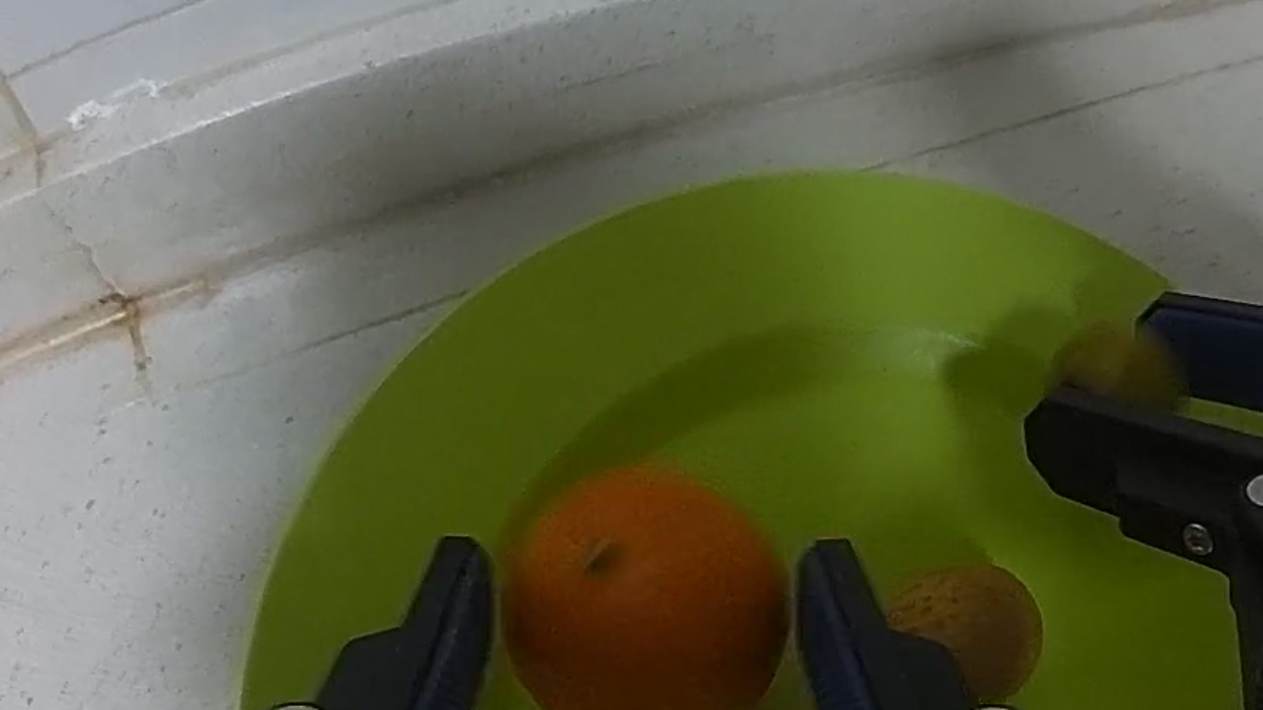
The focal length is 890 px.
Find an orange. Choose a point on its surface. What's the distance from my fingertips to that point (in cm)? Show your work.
Where the fingertips would meet: pixel (642, 568), depth ≈ 13.1 cm
Orange: pixel (641, 604), depth ≈ 10.3 cm
Ahead = object depth - fingertip depth = 10.3 - 13.1 = -2.8 cm
Right of the fingertips ≈ 0.0 cm
Down from the fingertips ≈ -0.3 cm
Straight-line distance = √(ahead² + right² + down²) = √((-2.8)² + 0.0² + (-0.3)²) = 2.8 cm
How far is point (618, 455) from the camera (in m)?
0.162
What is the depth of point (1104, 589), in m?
0.153
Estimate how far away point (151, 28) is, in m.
0.150
